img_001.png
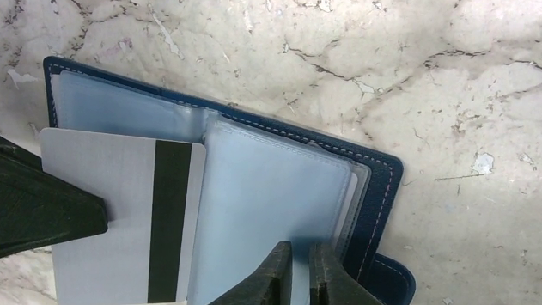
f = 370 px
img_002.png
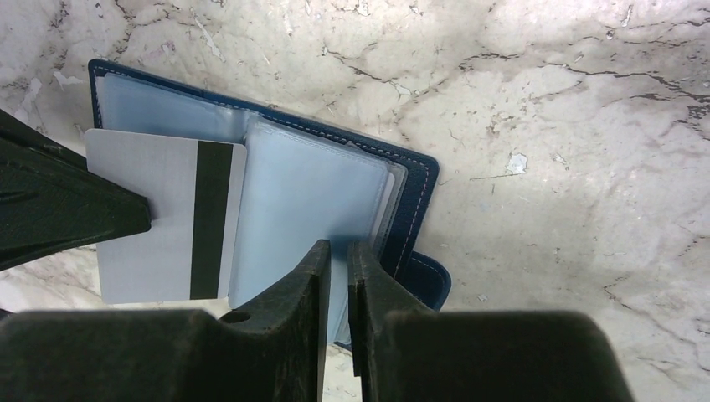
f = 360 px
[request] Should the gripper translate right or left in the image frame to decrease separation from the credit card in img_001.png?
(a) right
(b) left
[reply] b
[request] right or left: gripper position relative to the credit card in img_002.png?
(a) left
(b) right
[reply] b
